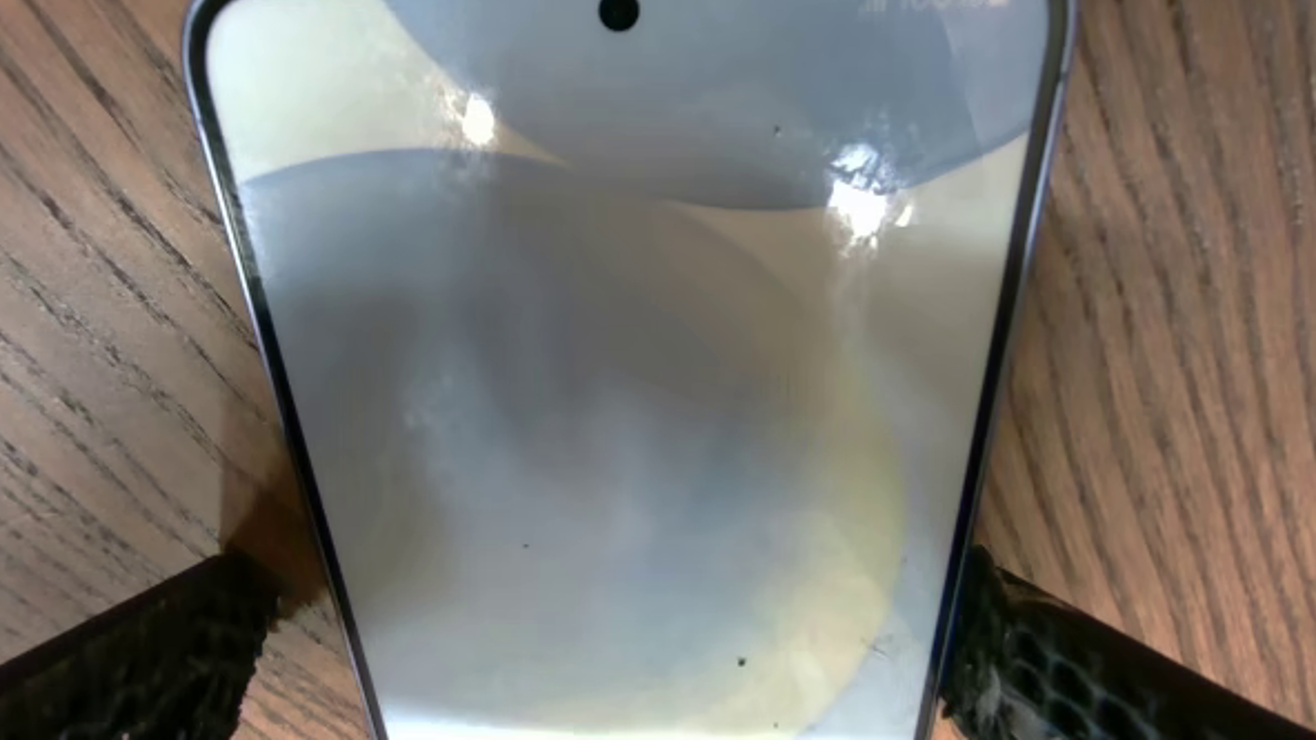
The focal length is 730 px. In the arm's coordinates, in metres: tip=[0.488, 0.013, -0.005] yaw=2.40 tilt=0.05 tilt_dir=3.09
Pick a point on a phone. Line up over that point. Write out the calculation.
Phone: pixel (632, 176)
Spot straight below the gripper: (604, 597)
Error right in the picture ≈ 0.002 m
Error up in the picture ≈ 0.057 m
Picture right, in the arm's axes = (cos(yaw), sin(yaw)) = (cos(2.40), sin(2.40)) = (-0.737, 0.675)
Picture up, in the arm's axes = (-sin(yaw), cos(yaw)) = (-0.675, -0.737)
Move = error right · picture right + error up · picture up = 0.002 · (-0.737, 0.675) + 0.057 · (-0.675, -0.737) = (-0.040, -0.041) m
Goal = tip + move = (0.488, 0.013) + (-0.040, -0.041) = (0.448, -0.028) m
Distance to move = √((-0.040)² + (-0.041)²) = 0.057 m
Lined up already (within 0.02 m)? 0.057 ≥ 0.02, so no
